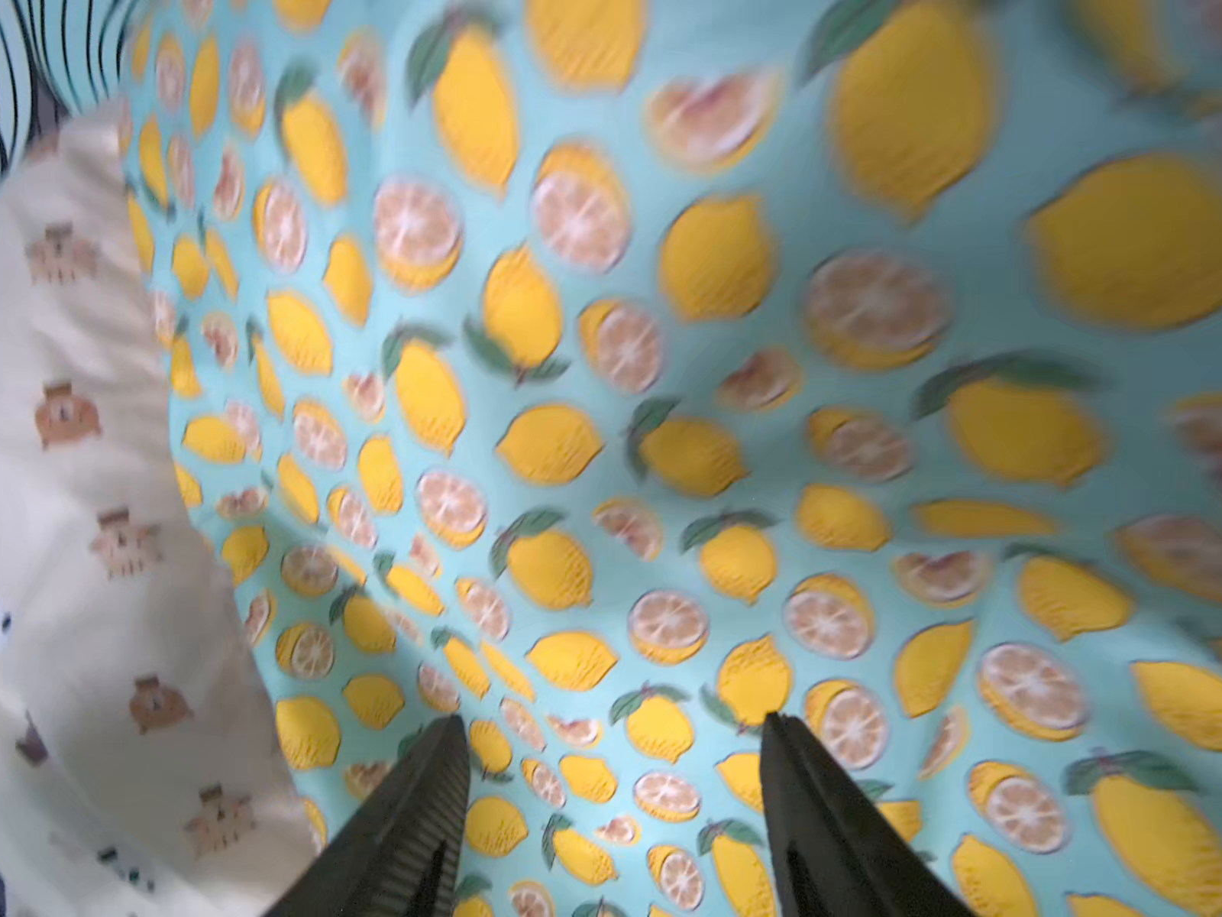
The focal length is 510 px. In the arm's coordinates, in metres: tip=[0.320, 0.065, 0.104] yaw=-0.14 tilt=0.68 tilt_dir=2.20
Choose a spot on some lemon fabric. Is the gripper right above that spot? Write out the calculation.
Lemon fabric: pixel (745, 361)
Spot straight below the gripper: (698, 646)
Offset right in the image ≈ 0.020 m
Offset up in the image ≈ 0.071 m
Image right, in the arm's axes = (cos(yaw), sin(yaw)) = (cos(-0.14), sin(-0.14)) = (0.990, -0.140)
Image up, in the arm's axes = (-sin(yaw), cos(yaw)) = (0.140, 0.990)
Move = offset right · image right + offset up · image up = 0.020 · (0.990, -0.140) + 0.071 · (0.140, 0.990) = (0.030, 0.067) m
Goal = tip + move = (0.320, 0.065) + (0.030, 0.067) = (0.350, 0.132) m
Length of the move = √(0.030² + 0.067²) = 0.073 m
Lined up (within 0.02 m)? 0.073 ≥ 0.02, so no
